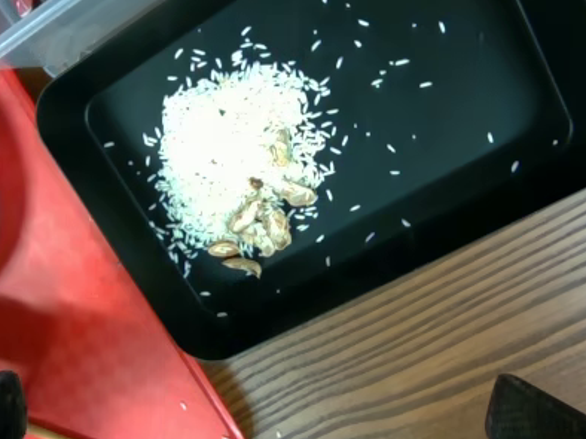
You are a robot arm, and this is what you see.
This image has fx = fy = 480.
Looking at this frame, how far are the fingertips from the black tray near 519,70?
252 millimetres

